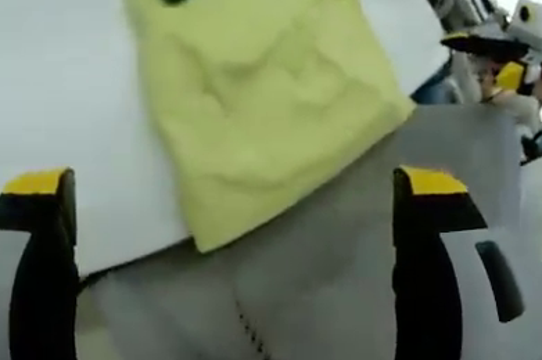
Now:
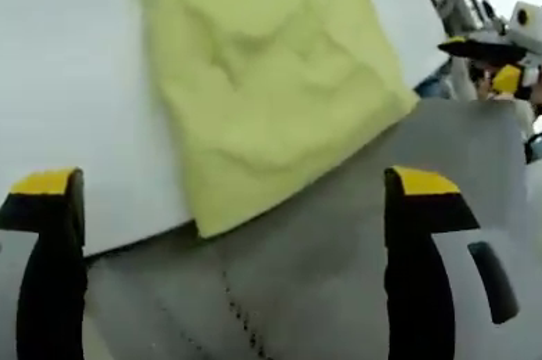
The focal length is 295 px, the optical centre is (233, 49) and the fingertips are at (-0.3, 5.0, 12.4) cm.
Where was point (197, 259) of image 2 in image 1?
[201, 268]
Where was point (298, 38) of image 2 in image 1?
[290, 56]
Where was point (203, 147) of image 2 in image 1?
[197, 173]
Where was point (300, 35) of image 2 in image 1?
[291, 53]
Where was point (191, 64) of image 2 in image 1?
[184, 98]
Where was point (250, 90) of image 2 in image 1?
[242, 114]
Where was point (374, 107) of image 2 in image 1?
[369, 118]
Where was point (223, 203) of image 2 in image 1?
[219, 219]
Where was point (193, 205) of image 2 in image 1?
[190, 224]
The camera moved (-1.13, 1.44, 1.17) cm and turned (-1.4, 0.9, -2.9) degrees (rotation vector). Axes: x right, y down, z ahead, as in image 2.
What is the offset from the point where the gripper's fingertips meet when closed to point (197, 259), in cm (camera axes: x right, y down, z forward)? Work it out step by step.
Same point in image 1: (201, 268)
Lens distortion: too large to triangulate
Depth by eye ≈ 14.0 cm
Right of the camera ≈ -2.1 cm
Down from the camera ≈ 12.3 cm
From the fingertips = (right, down, depth) - fingertips = (-2.1, 12.3, 14.0) - (-0.3, 5.0, 12.4) = (-1.8, 7.3, 1.6) cm
Would closing now pinch that exact spot? no
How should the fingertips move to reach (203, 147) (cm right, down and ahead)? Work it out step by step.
Same point in image 1: (197, 173)
Lens distortion: too large to triangulate
Depth by eye ≈ 15.7 cm
Right of the camera ≈ -1.7 cm
Down from the camera ≈ 5.4 cm
From the fingertips = (right, down, depth) - fingertips = (-1.7, 5.4, 15.7) - (-0.3, 5.0, 12.4) = (-1.4, 0.4, 3.3) cm
Would closing now pinch that exact spot? no
